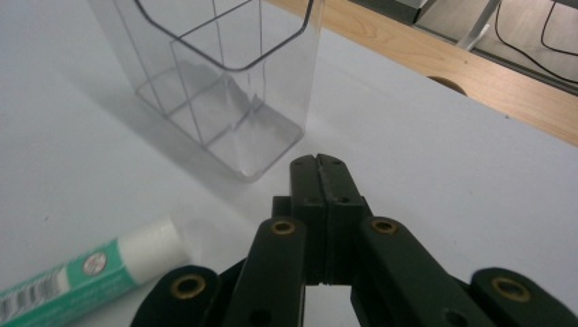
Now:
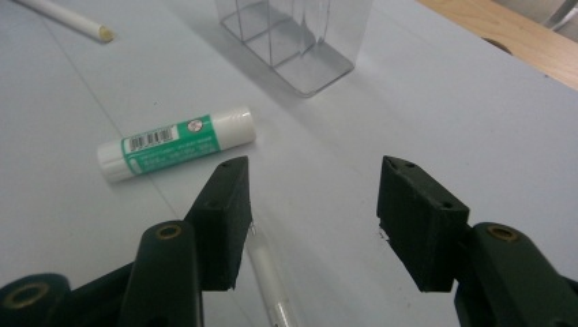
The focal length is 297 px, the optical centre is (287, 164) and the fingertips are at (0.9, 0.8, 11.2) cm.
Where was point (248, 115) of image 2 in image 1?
[171, 228]
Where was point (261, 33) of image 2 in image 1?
[185, 102]
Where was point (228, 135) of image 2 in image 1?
[146, 266]
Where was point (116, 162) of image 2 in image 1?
out of view
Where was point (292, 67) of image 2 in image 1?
[229, 142]
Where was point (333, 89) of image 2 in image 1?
[282, 164]
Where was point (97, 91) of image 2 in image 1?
out of view
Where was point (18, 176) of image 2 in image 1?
out of view
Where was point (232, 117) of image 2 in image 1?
[150, 237]
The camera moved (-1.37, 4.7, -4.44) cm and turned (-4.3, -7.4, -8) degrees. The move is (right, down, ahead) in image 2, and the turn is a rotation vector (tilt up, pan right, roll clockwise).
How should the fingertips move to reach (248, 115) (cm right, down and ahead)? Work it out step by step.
Same point in image 1: (171, 228)
Lens distortion: small
With the camera's turn undone = (171, 228) rotated by (4.3, 7.4, 8) degrees = (208, 190)
Parallax in y = 190 - 115 = 75 px
Pixels from centre = 190 - 164 = 26 px
Depth = (focal length * move down - pixels from centre * move ahead) / parallax = (297 * 4.7 - 26 * (-4.44)) / 75 = (1395.9 - (-115.44)) / 75 = 1511.34 / 75 = 20.2 cm
Right of the camera = (x - centre x) * depth / focal length = (248 - 287) * 20.2 / 297 = -2.7 cm
Down from the camera = (y - centre y) * depth / focal length = (115 - 164) * 20.2 / 297 = -3.3 cm
From the fingertips = (right, down, depth) - fingertips = (-2.7, -3.3, 20.2) - (0.9, 0.8, 11.2) = (-3.6, -4.1, 9.0) cm
Between the fingers? no
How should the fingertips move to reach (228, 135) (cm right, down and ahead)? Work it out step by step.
Same point in image 1: (146, 266)
Lens distortion: small
With the camera's turn undone = (146, 266) rotated by (4.3, 7.4, 8) degrees = (182, 221)
Parallax in y = 221 - 135 = 86 px
Pixels from centre = 221 - 164 = 57 px
Depth = (focal length * move down - pixels from centre * move ahead) / parallax = (297 * 4.7 - 57 * (-4.44)) / 86 = (1395.9 - (-253.08)) / 86 = 1648.98 / 86 = 19.2 cm
Right of the camera = (x - centre x) * depth / focal length = (228 - 287) * 19.2 / 297 = -3.8 cm
Down from the camera = (y - centre y) * depth / focal length = (135 - 164) * 19.2 / 297 = -1.9 cm
From the fingertips = (right, down, depth) - fingertips = (-3.8, -1.9, 19.2) - (0.9, 0.8, 11.2) = (-4.7, -2.7, 8.0) cm
Between the fingers? no
